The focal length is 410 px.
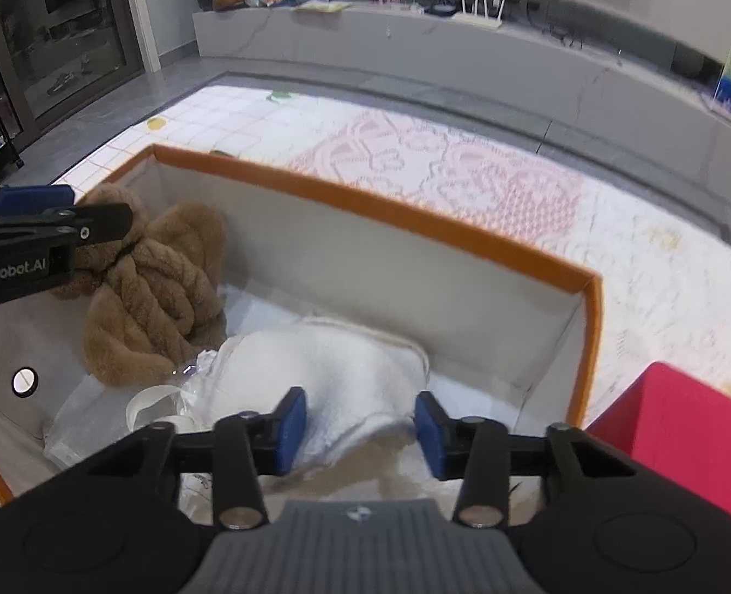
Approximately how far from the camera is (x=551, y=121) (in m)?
1.418

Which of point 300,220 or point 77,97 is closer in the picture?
point 300,220

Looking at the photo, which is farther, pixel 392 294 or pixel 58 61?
pixel 58 61

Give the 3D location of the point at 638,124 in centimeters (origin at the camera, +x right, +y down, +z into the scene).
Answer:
(104.4, -66.4, 120.4)

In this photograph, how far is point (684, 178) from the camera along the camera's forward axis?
3.975 feet

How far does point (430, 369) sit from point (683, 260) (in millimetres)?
322

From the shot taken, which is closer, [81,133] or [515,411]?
[515,411]

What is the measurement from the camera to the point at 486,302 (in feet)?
0.674

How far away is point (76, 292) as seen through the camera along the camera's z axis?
0.646 feet

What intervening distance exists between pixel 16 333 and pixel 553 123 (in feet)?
5.631

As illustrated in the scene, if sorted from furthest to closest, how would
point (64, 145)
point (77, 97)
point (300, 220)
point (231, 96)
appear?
point (77, 97)
point (64, 145)
point (231, 96)
point (300, 220)

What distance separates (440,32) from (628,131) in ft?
2.775

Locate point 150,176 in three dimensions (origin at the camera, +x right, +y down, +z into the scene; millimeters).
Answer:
(-157, -88, 260)

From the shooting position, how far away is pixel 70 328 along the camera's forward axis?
0.230 m

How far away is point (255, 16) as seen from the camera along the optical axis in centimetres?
172.4

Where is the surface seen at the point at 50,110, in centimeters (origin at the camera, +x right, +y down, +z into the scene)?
(-183.8, -109.9, 166.6)

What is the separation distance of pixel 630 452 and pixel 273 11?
2.218 meters

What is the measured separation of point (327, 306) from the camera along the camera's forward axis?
281 millimetres

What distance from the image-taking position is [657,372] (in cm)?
13.2

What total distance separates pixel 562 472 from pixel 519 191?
387mm

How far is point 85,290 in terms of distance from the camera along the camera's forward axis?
0.200 m

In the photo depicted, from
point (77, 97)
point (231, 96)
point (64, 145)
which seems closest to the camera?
point (231, 96)

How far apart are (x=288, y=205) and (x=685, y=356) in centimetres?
33.8
